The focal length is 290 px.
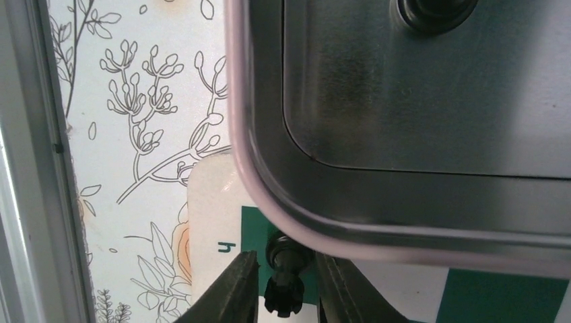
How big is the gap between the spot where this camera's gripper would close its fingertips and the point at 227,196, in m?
0.033

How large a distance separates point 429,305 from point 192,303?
0.301 ft

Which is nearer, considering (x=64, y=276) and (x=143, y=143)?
(x=143, y=143)

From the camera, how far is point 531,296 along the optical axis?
0.097m

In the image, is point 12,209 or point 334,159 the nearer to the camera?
point 334,159

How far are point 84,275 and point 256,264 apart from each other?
8.6cm

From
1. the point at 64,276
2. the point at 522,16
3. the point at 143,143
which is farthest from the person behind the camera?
the point at 64,276

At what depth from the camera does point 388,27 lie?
0.265ft

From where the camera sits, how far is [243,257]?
0.281 ft

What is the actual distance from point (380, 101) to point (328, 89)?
16 mm

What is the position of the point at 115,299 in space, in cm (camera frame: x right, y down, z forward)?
(-7.5, 5.9, 12.5)

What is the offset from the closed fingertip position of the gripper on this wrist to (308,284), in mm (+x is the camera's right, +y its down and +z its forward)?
(6, 10, 11)

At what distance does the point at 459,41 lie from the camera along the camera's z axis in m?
0.079

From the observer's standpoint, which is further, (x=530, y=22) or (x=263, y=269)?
(x=263, y=269)

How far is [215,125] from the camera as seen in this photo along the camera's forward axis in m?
0.099

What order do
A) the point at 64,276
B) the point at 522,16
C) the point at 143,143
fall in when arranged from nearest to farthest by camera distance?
the point at 522,16, the point at 143,143, the point at 64,276

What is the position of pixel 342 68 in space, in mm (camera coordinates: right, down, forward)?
(16, -28, 85)

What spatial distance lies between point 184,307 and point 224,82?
0.309ft

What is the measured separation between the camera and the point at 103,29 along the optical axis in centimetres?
9.7

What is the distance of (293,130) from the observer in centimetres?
9.2

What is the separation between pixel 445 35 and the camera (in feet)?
0.258

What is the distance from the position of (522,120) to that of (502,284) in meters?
0.056

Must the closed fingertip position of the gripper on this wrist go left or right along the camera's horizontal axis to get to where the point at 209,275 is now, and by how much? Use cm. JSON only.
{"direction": "left", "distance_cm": 3.2}

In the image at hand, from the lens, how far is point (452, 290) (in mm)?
101

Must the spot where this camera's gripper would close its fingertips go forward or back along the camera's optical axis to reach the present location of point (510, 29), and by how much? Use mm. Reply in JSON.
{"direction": "back", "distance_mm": 19}

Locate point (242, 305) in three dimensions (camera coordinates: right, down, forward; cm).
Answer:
(-1.1, 3.7, 7.5)

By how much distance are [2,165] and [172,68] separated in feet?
0.264
